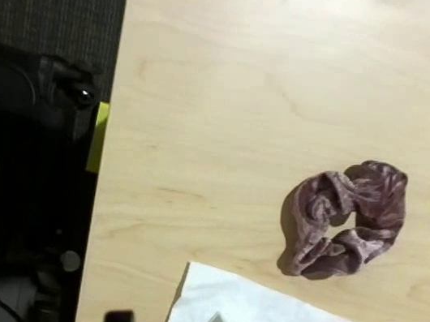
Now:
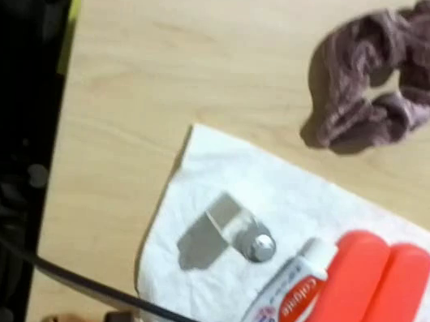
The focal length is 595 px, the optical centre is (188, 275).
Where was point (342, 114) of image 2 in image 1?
[307, 253]
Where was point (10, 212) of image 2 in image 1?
[46, 298]
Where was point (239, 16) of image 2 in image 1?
[223, 180]
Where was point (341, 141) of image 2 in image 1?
[308, 272]
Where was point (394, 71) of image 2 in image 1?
[351, 213]
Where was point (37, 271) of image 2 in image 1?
out of view
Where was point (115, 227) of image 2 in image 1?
out of view
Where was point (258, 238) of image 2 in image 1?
out of view
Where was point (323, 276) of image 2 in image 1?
out of view
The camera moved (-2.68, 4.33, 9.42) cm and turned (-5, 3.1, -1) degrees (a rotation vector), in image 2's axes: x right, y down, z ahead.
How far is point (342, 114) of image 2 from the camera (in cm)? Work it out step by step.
In image 1: (307, 253)
Lens distortion: small
Corrected for the turn = (307, 253) rotated by (5, -3.1, 1) degrees = (275, 203)
Parallax in y = 203 - 114 = 89 px
Pixels from centre = 203 - 275 = -72 px
Depth = (focal length * move down - pixels from centre * move ahead) / parallax = (595 * 4.33 - (-72) * 9.42) / 89 = (2576.35 - (-678.24)) / 89 = 3254.59 / 89 = 36.6 cm
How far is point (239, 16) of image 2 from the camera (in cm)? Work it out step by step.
In image 1: (223, 180)
Lens distortion: small
Corrected for the turn = (223, 180) rotated by (5, -3.1, 1) degrees = (193, 126)
Parallax in y = 126 - 16 = 110 px
Pixels from centre = 126 - 275 = -149 px
Depth = (focal length * move down - pixels from centre * move ahead) / parallax = (595 * 4.33 - (-149) * 9.42) / 110 = (2576.35 - (-1403.58)) / 110 = 3979.93 / 110 = 36.2 cm
